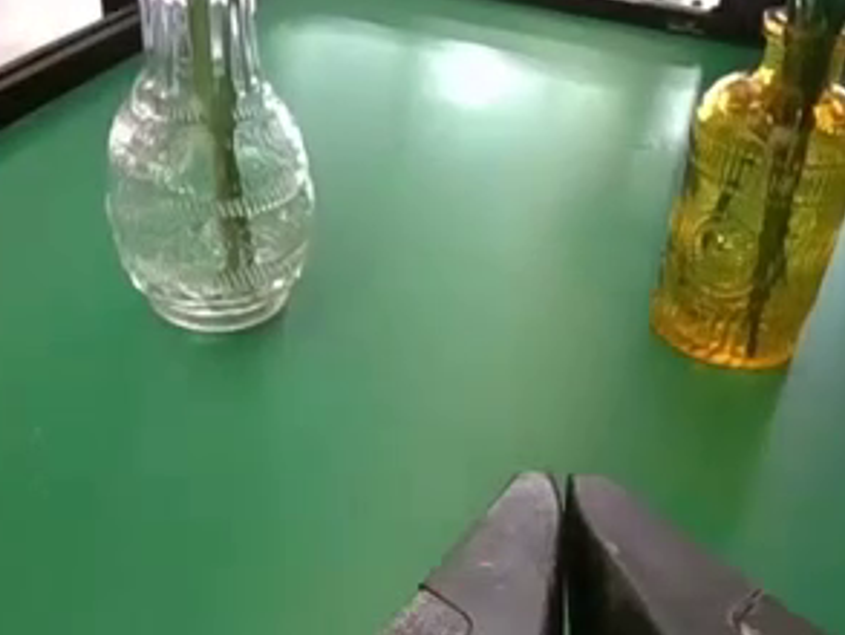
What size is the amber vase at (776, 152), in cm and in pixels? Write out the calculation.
Actual size ≈ 12.5 cm
Edges: (726, 363), (805, 32)
Size in pixels = √((805 − 726)² + (363 − 32)²) = 340 px
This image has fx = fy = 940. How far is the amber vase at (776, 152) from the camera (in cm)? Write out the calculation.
Distance = focal length × actual size ÷ size in pixels = 940 × 12.5 ÷ 340 = 34.6 cm
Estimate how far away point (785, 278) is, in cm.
35.0
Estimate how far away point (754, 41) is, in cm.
69.5
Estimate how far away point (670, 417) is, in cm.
34.2
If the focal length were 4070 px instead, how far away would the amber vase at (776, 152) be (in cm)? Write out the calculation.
Distance = focal length × actual size ÷ size in pixels = 4070 × 12.5 ÷ 340 = 149.6 cm
